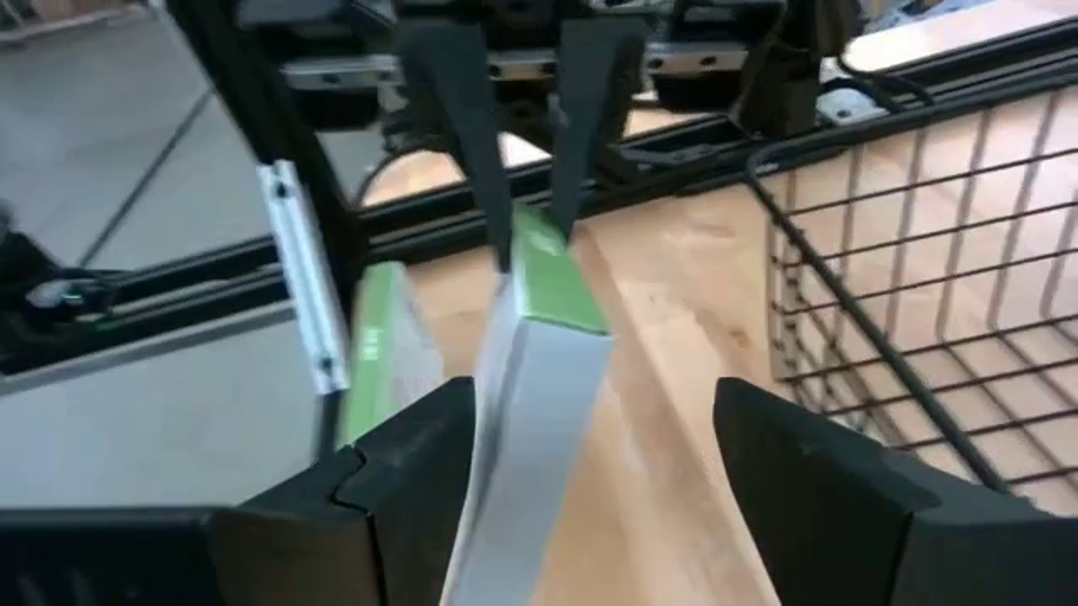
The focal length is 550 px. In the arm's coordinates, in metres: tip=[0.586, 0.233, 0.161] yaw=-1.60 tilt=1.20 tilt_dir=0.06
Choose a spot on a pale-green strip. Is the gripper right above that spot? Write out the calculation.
Pale-green strip: at (538, 364)
Spot straight below the gripper: (591, 398)
Gap right in the picture: about -0.008 m
Gap up in the picture: about 0.002 m
Picture right, in the arm's axes = (cos(yaw), sin(yaw)) = (cos(-1.60), sin(-1.60)) = (-0.029, -1.000)
Picture up, in the arm's axes = (-sin(yaw), cos(yaw)) = (1.000, -0.029)
Move = gap right * picture right + gap up * picture up = -0.008 * (-0.029, -1.000) + 0.002 * (1.000, -0.029) = (0.002, 0.008) m
Goal = tip + move = (0.586, 0.233) + (0.002, 0.008) = (0.588, 0.241) m
Length of the move = sqrt(0.002^2 + 0.008^2) = 0.008 m
Lined up (within 0.02 m)? 0.008 < 0.02, so yes
